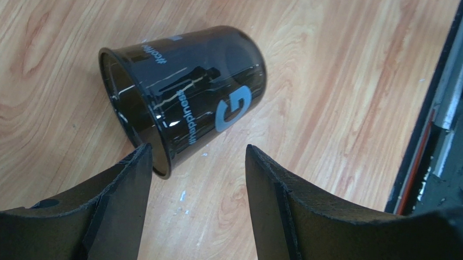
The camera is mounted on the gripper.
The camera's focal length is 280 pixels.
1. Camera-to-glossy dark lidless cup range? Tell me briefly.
Approximately 15 centimeters.
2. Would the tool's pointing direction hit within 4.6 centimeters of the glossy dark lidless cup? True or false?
True
